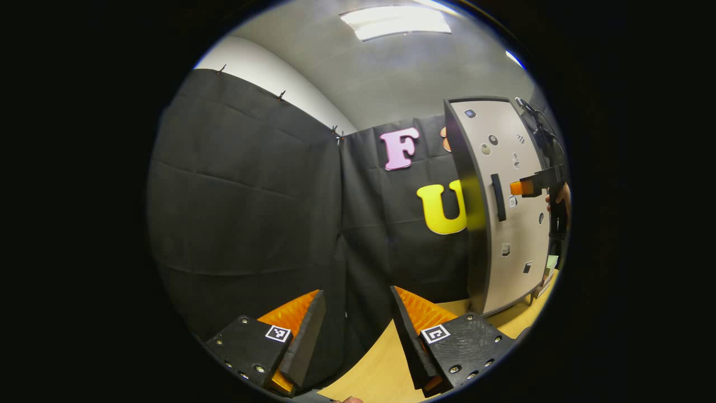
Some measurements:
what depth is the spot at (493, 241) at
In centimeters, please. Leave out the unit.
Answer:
64.7
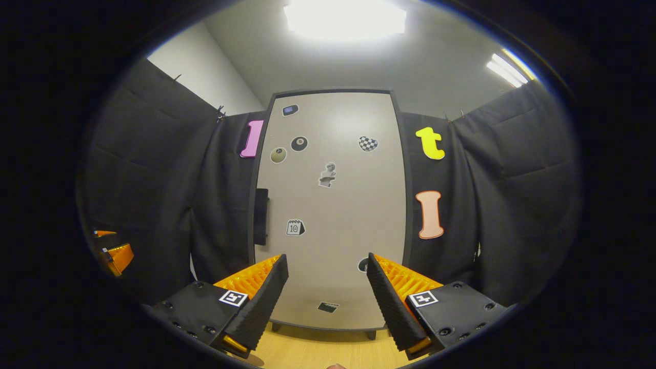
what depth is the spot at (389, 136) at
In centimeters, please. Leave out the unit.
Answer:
37.1
